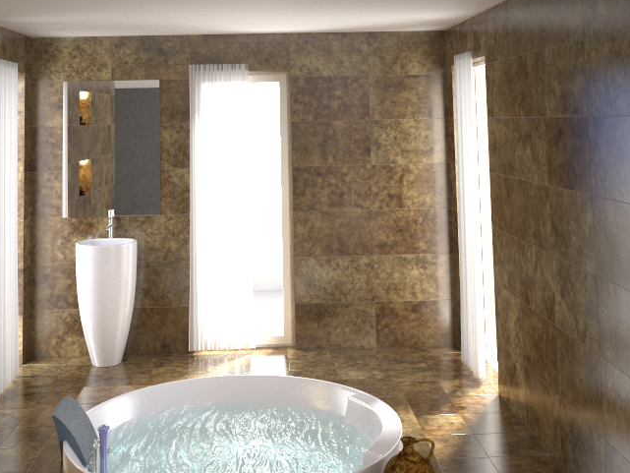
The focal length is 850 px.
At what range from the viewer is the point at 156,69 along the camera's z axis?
6669mm

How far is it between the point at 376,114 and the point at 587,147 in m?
3.00

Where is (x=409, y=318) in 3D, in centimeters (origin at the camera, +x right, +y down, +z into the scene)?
(74, 62, 705)

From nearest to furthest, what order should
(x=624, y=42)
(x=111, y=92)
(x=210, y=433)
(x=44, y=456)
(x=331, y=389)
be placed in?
(x=624, y=42)
(x=44, y=456)
(x=210, y=433)
(x=331, y=389)
(x=111, y=92)

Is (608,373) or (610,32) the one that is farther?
(608,373)

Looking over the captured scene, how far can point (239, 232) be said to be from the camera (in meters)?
6.84

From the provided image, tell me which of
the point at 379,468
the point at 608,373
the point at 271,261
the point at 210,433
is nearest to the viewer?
the point at 608,373

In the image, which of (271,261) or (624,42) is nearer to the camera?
(624,42)

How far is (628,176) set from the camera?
356 centimetres

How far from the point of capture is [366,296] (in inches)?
276

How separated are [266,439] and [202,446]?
35 centimetres

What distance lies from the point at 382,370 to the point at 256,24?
265 centimetres

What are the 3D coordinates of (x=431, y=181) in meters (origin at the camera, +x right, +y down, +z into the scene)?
(0.94, -0.44, 6.92)

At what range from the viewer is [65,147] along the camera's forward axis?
22.0 ft

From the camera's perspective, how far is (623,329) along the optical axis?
3781mm

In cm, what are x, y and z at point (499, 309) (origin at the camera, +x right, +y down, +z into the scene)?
(118, 44, 573)

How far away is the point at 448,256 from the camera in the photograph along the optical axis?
701 cm

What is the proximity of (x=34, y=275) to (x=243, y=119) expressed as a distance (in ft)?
6.68

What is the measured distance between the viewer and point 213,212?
681 centimetres

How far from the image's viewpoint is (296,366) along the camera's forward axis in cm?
659

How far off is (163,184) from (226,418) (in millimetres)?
2206

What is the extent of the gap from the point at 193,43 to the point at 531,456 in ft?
12.5
